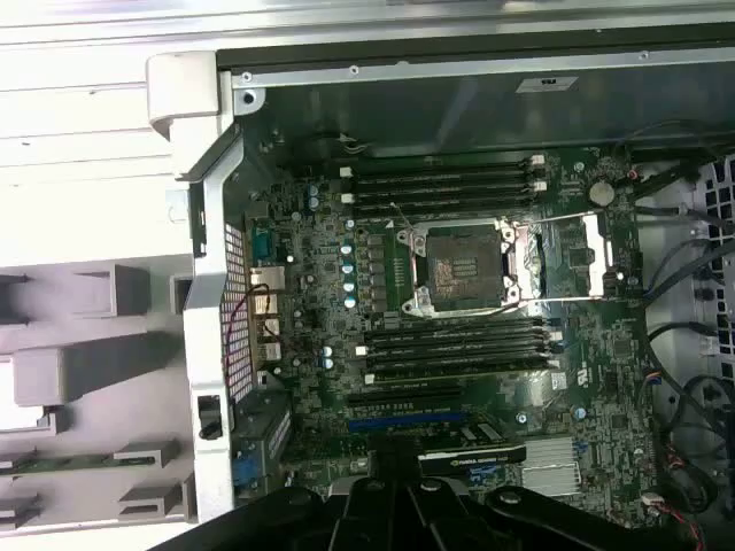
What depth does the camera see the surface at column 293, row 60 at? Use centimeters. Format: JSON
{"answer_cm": 20.9}

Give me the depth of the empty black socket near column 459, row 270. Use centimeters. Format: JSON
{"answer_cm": 35.7}

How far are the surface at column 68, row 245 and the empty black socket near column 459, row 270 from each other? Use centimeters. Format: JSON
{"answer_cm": 32.1}

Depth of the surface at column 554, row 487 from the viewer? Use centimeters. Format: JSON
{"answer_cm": 34.9}

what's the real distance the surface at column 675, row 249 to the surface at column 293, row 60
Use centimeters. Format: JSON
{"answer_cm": 30.6}

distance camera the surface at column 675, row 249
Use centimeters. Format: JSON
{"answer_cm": 33.8}

